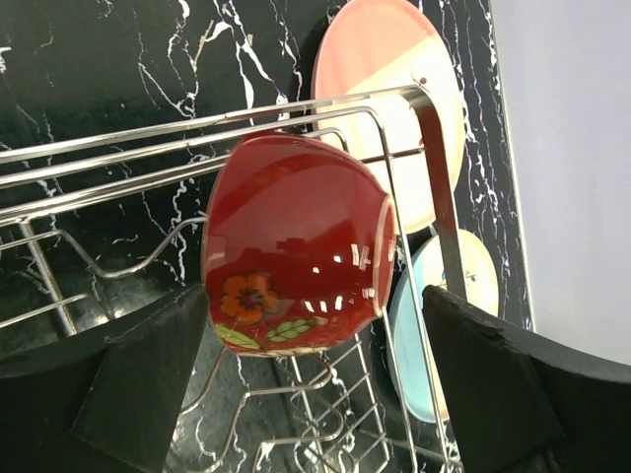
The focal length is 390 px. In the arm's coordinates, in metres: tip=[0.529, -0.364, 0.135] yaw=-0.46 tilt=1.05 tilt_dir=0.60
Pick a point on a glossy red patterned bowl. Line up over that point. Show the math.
Glossy red patterned bowl: at (299, 250)
Going straight down, the gripper lands at: (311, 289)
Error right in the picture ≈ -0.011 m
Error up in the picture ≈ 0.015 m
Picture right, in the arm's axes = (cos(yaw), sin(yaw)) = (cos(-0.46), sin(-0.46)) = (0.896, -0.444)
Picture up, in the arm's axes = (-sin(yaw), cos(yaw)) = (0.444, 0.896)
Move = error right × picture right + error up × picture up = -0.011 × (0.896, -0.444) + 0.015 × (0.444, 0.896) = (-0.003, 0.018) m
Goal = tip + move = (0.529, -0.364) + (-0.003, 0.018) = (0.526, -0.346) m
Distance to move = √((-0.003)² + 0.018²) = 0.018 m
Lined up before the move (within 0.02 m)? 0.018 < 0.02, so yes
